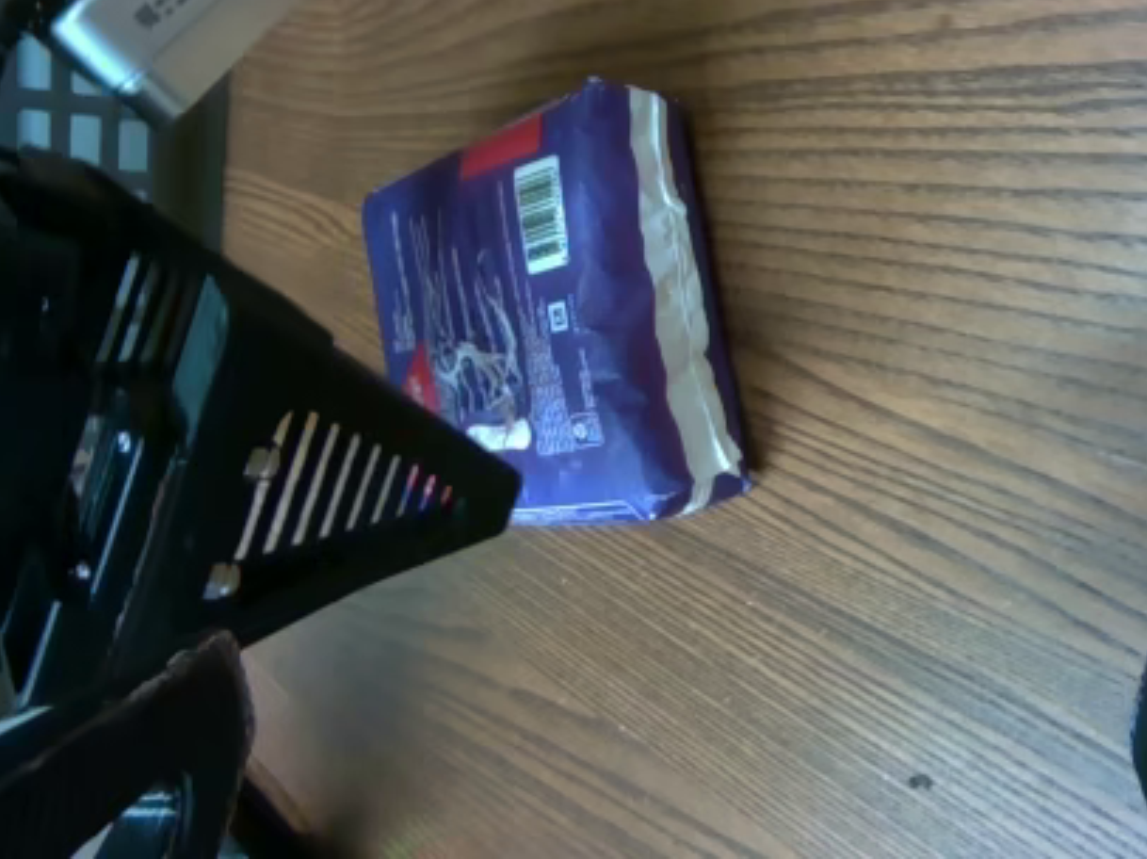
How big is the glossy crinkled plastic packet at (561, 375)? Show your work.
Real size: about 12.1 cm
Opposite edges: (512, 124), (590, 521)
Apparent size = sqrt((590 - 512)^2 + (521 - 124)^2) = 405 px
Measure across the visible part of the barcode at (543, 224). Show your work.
Real size: about 3.2 cm
Opposite edges: (534, 161), (550, 270)
Apparent size = sqrt((550 - 534)^2 + (270 - 161)^2) = 110 px
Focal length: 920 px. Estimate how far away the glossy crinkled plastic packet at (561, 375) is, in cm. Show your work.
Distance from the camera = focal length * real size / apparent size = 920 * 12.1 / 405 = 27.5 cm
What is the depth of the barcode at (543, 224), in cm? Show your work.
Distance from the camera = focal length * real size / apparent size = 920 * 3.2 / 110 = 26.8 cm
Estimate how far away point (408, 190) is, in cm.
31.3
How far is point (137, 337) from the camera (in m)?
0.152
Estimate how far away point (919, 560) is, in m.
0.264
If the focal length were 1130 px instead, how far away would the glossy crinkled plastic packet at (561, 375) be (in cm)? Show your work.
Distance from the camera = focal length * real size / apparent size = 1130 * 12.1 / 405 = 33.8 cm
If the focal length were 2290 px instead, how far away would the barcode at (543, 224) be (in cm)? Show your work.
Distance from the camera = focal length * real size / apparent size = 2290 * 3.2 / 110 = 66.6 cm
